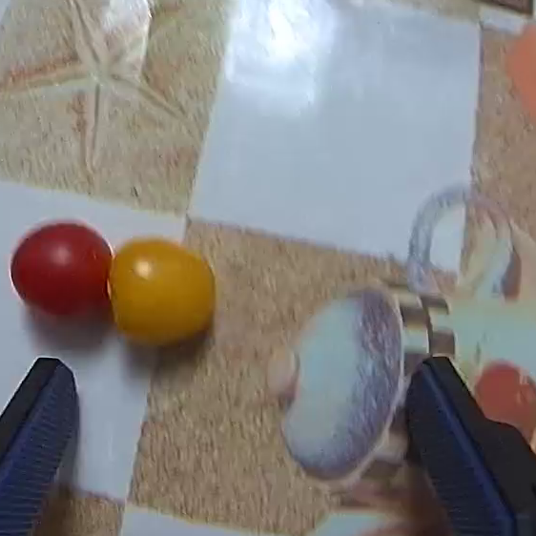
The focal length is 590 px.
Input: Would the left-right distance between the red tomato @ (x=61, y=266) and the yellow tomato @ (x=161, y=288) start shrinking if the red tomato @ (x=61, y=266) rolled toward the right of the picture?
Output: Yes.
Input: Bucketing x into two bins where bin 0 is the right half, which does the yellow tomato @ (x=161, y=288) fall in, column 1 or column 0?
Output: Column 1.
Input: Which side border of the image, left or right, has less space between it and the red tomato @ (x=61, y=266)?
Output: Left.
